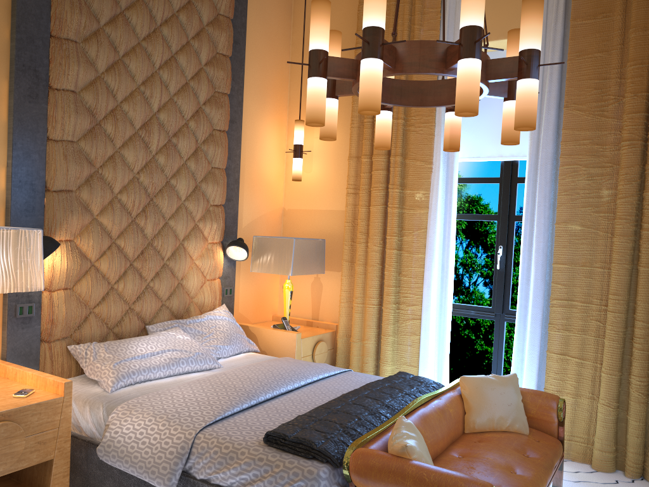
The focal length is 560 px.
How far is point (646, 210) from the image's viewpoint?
11.7ft

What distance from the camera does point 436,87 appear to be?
2823 millimetres

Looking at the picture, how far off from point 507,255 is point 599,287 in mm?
825

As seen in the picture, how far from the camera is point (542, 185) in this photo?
394cm

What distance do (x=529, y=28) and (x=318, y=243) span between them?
8.91 ft

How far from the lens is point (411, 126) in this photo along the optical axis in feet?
14.6

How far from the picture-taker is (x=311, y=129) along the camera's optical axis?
16.8 feet

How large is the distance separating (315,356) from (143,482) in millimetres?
2069

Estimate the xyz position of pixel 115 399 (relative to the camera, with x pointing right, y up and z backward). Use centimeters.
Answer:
(-113, -77, -303)

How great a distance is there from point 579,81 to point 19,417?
12.7 feet

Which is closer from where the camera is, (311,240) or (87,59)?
(87,59)

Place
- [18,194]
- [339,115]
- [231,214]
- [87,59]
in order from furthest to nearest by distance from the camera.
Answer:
[339,115], [231,214], [87,59], [18,194]

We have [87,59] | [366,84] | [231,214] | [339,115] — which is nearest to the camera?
[366,84]

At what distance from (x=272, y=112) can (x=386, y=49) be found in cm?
297

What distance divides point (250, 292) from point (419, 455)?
9.70 ft

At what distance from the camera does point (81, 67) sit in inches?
131

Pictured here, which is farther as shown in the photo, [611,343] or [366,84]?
[611,343]

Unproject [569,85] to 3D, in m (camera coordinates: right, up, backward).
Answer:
(1.68, 1.16, -3.85)

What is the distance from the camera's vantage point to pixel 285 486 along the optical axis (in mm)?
2290

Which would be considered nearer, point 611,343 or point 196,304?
point 611,343

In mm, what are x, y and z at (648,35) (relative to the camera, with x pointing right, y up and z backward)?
(2044, 1386, -3550)

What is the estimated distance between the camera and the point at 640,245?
3.60 metres

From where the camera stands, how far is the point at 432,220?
4.36 meters
